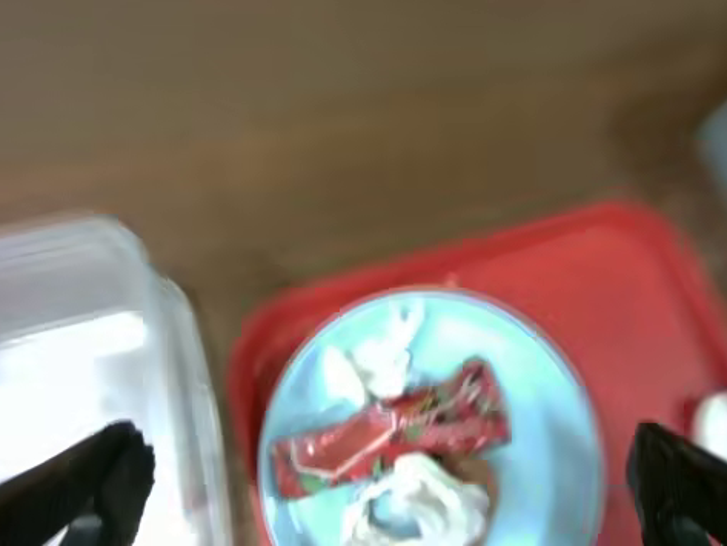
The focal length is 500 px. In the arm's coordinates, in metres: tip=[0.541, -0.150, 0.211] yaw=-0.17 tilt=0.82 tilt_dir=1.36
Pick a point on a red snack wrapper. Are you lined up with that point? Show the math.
Red snack wrapper: at (397, 436)
Going straight down, the gripper lands at: (371, 455)
Error right in the picture ≈ 0.014 m
Error up in the picture ≈ 0.011 m
Picture right, in the arm's axes = (cos(yaw), sin(yaw)) = (cos(-0.17), sin(-0.17)) = (0.986, -0.169)
Picture up, in the arm's axes = (-sin(yaw), cos(yaw)) = (0.169, 0.986)
Move = error right · picture right + error up · picture up = 0.014 · (0.986, -0.169) + 0.011 · (0.169, 0.986) = (0.016, 0.008) m
Goal = tip + move = (0.541, -0.150) + (0.016, 0.008) = (0.557, -0.142) m
Length of the move = √(0.016² + 0.008²) = 0.018 m
Lined up (within 0.02 m)? 0.018 < 0.02, so yes
